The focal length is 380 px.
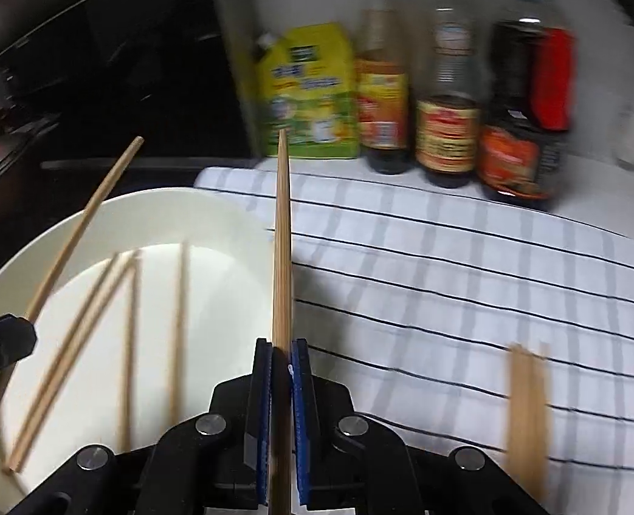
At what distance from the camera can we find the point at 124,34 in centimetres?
39.9

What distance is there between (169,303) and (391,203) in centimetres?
22.6

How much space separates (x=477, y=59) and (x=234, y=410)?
377 millimetres

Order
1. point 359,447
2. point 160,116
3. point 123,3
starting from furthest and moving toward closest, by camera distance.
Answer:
point 160,116 → point 123,3 → point 359,447

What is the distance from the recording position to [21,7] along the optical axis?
393mm

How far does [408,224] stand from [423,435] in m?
0.20

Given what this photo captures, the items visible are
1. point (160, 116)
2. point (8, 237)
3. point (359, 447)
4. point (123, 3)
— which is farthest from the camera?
point (160, 116)

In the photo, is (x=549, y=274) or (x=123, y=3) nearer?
(x=549, y=274)

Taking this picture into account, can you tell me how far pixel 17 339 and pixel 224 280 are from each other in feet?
0.61

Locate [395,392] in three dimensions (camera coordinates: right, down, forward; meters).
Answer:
(0.054, 0.090, 0.238)

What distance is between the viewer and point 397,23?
324 millimetres

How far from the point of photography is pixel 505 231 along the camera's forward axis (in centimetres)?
32.3

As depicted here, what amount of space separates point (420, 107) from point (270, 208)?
0.641 ft

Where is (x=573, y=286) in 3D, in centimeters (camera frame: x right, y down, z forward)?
(23.2, 2.4, 27.9)

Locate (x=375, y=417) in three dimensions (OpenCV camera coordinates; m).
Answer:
(0.040, 0.103, 0.226)

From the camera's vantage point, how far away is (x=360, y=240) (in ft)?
1.15

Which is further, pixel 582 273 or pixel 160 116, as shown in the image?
pixel 160 116

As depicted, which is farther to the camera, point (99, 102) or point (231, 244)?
point (99, 102)

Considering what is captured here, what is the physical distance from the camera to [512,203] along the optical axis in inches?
13.93

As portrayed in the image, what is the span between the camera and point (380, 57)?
343 millimetres

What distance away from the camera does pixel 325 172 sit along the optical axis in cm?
45.5

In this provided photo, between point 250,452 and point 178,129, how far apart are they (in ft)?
1.67

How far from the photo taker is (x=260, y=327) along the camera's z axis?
0.26m
